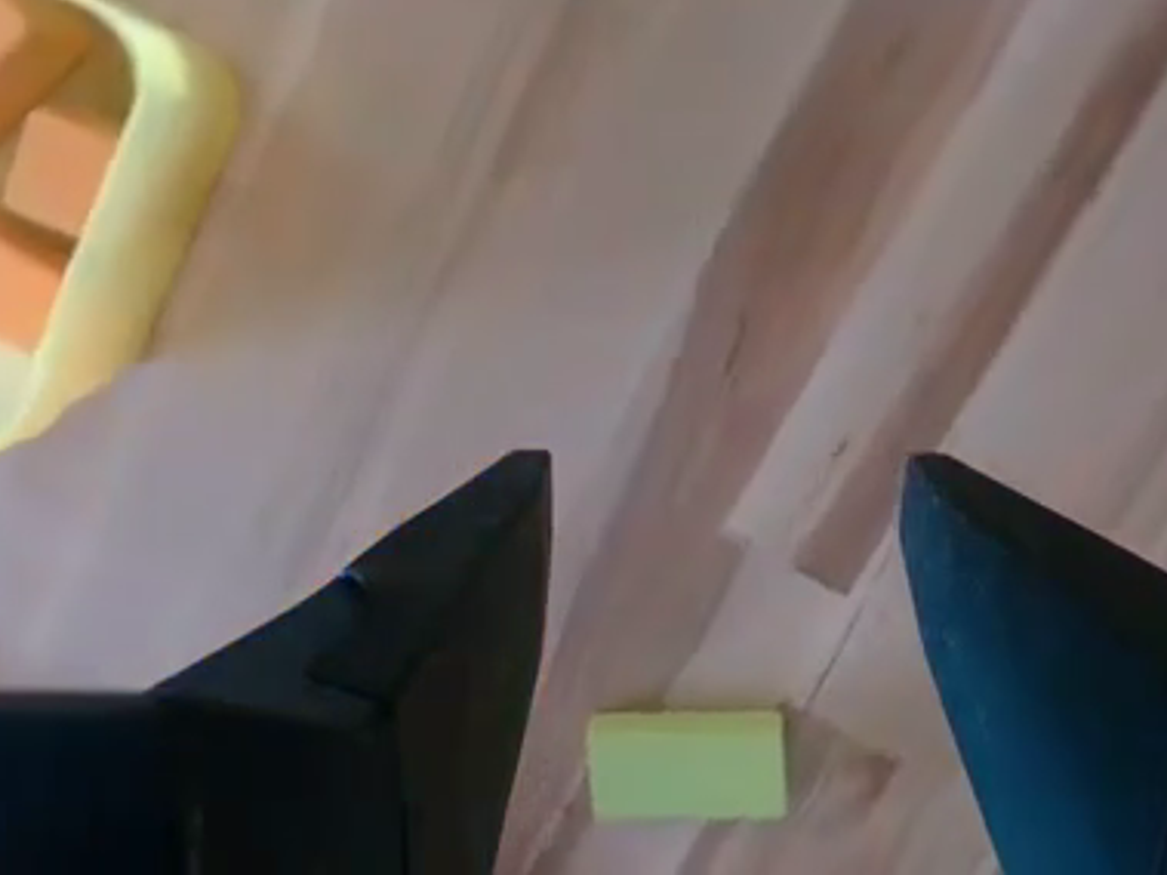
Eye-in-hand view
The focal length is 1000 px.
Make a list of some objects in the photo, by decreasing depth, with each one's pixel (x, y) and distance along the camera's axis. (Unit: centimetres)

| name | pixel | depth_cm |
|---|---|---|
| yellow-green block | [663, 765] | 31.4 |
| orange block | [63, 158] | 27.6 |

